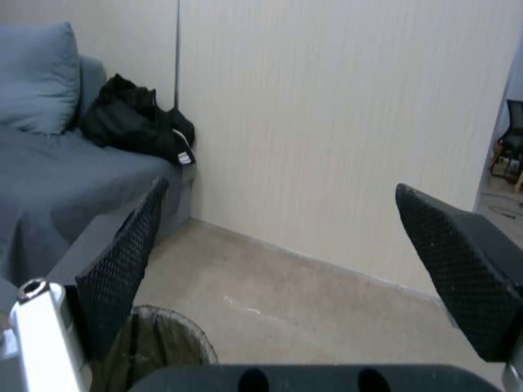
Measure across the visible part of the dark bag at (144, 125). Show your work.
Real span: about 48.0 cm
Opposite edges: (92, 103), (190, 146)
Span in pixels = sqrt((190 - 92)^2 + (146 - 103)^2) = 107 px
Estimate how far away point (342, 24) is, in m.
1.02
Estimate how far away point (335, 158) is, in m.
1.12
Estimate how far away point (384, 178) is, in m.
1.08
